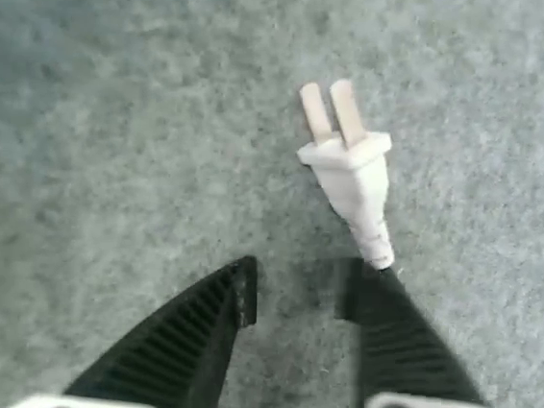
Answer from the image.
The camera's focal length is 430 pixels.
### how far away is the spot at (318, 320) from the camera in this shot
A rough figure will do. Spell it out.
Thirteen centimetres

### Ranking the spot at (190, 264) and the spot at (178, 361) by distance from the camera, which comes out farther?
The spot at (190, 264)

### What's the depth of the spot at (246, 364) in this frame? A rough figure will do. Spell it out.
Twelve centimetres

### Tell me if the small white two-prong plug at (354, 176) is beyond 20 centimetres from the camera.
No

### Kindly provide the distance between the small white two-prong plug at (354, 176) and the spot at (246, 364). A rough figure will do. Spell it out.
Six centimetres

### What distance separates the spot at (7, 251) from the camera? A rough figure will do. Spell it out.
Ten centimetres

### Can you tell how far the spot at (370, 353) is from the camera? A rough figure will do. Spell it out.
Nine centimetres

